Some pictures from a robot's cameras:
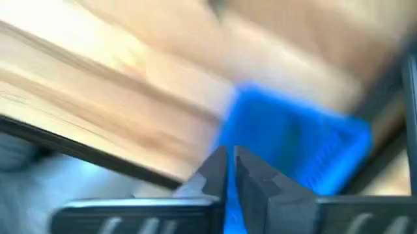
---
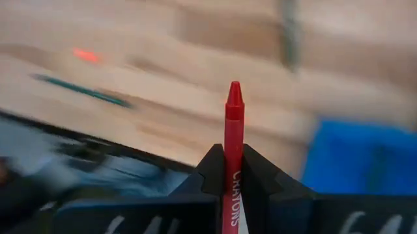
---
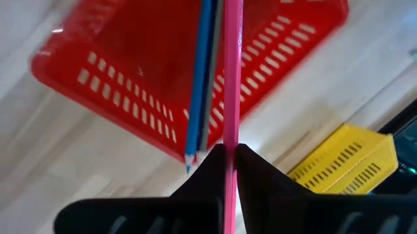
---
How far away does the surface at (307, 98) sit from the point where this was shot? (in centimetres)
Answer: The camera depth at the surface at (307, 98) is 24.9 centimetres.
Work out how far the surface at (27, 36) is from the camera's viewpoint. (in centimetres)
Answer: The z-distance from the camera to the surface at (27, 36) is 12.6 centimetres.
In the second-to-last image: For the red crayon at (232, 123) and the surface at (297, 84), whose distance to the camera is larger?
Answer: From the camera's viewpoint, the farther of the red crayon at (232, 123) and the surface at (297, 84) is the surface at (297, 84).
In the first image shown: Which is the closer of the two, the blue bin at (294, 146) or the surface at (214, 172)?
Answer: Between the surface at (214, 172) and the blue bin at (294, 146), the nearer to the camera turns out to be the surface at (214, 172).
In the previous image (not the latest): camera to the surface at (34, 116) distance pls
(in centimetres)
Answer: The camera is separated from the surface at (34, 116) by 37.1 centimetres.
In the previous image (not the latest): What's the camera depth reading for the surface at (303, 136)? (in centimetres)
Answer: The depth of the surface at (303, 136) is 27.6 centimetres.
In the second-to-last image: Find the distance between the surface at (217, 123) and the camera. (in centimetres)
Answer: The surface at (217, 123) appears at a camera distance of 29.6 centimetres.
